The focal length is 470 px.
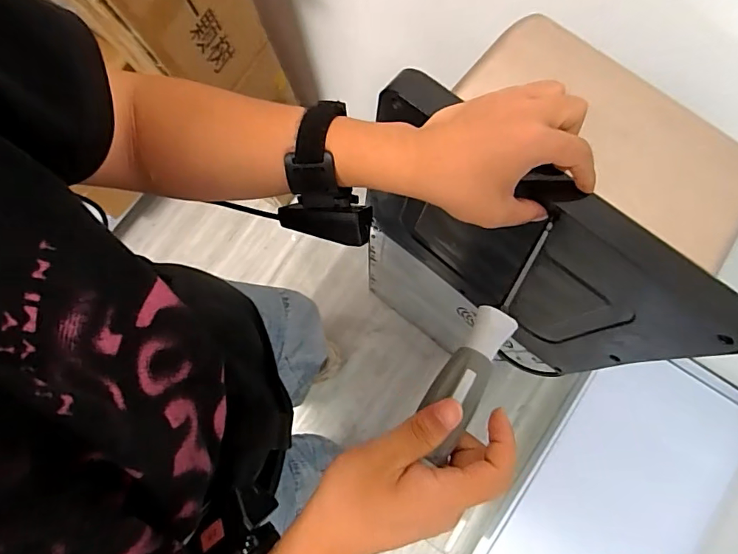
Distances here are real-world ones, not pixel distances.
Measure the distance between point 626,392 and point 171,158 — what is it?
137.1cm

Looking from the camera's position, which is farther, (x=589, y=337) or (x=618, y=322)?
(x=589, y=337)

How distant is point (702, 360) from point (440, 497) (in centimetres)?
124.9

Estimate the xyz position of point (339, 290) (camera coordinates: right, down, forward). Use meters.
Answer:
(-0.086, 0.038, 1.352)

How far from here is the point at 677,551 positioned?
111.1 cm

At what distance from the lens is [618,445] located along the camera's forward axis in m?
1.294

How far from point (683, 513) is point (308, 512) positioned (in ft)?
4.129

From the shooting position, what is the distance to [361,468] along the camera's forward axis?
0.891ft

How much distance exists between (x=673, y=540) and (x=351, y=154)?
131.1 cm

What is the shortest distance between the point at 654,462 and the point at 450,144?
1295 mm

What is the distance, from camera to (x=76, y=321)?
239 millimetres

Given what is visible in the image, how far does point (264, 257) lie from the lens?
1.378 metres

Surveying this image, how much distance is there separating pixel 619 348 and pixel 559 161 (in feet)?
0.781

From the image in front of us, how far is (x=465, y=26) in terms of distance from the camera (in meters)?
0.744

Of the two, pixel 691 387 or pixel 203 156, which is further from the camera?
pixel 691 387

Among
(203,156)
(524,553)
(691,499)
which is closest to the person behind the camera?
(203,156)

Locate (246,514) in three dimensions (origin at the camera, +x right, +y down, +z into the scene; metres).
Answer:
(-0.079, 0.153, 0.305)

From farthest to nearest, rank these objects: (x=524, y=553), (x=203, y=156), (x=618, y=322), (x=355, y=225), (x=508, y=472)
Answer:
(x=524, y=553) > (x=618, y=322) > (x=355, y=225) > (x=203, y=156) > (x=508, y=472)

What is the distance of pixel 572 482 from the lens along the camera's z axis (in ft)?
4.335

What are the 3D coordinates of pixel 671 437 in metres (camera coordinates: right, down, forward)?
(0.788, 0.417, 1.227)

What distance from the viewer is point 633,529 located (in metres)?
1.188

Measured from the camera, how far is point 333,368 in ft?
4.174

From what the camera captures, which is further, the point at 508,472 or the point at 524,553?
the point at 524,553
